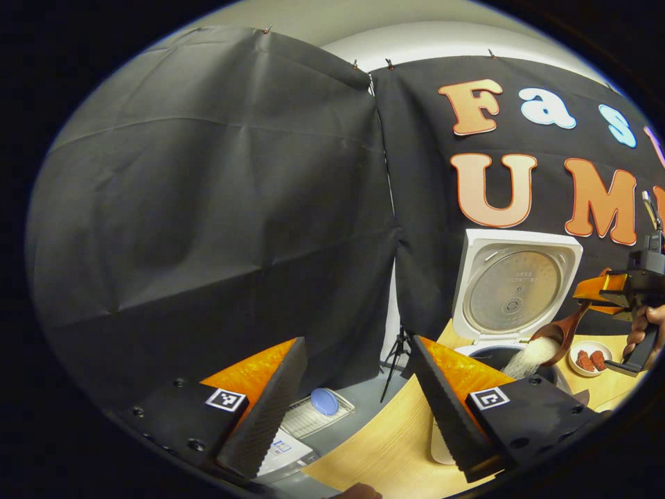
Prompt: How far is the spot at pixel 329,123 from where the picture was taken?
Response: 66.2 centimetres

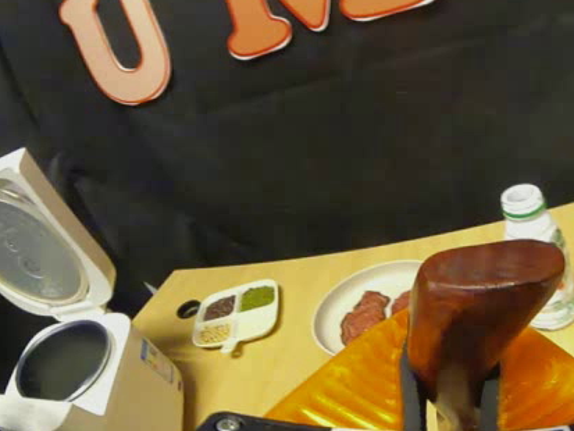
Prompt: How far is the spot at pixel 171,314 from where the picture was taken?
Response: 86.8 centimetres

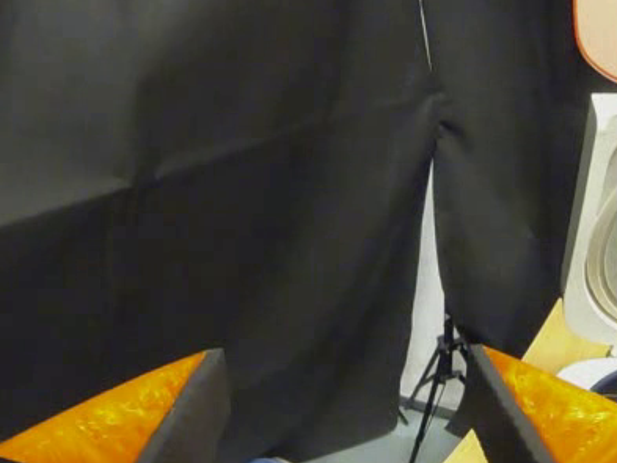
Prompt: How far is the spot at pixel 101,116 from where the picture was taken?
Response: 45.3 centimetres

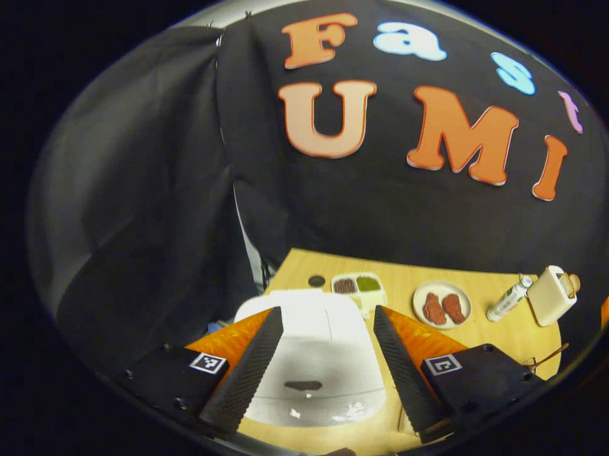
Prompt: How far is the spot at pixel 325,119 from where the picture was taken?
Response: 56.6 centimetres

